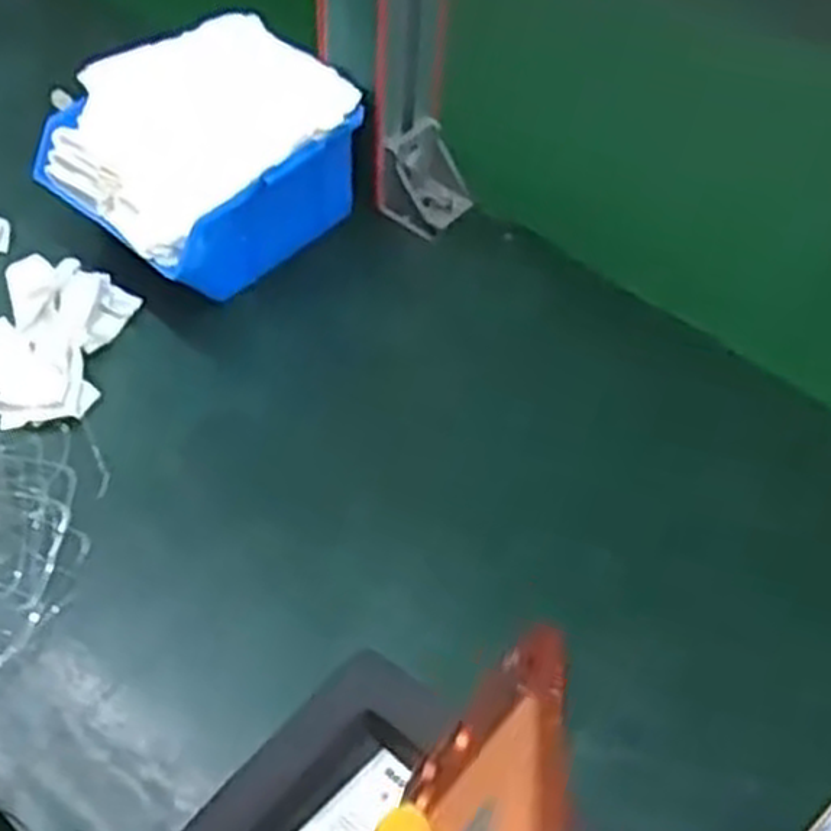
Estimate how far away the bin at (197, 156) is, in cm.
58.0
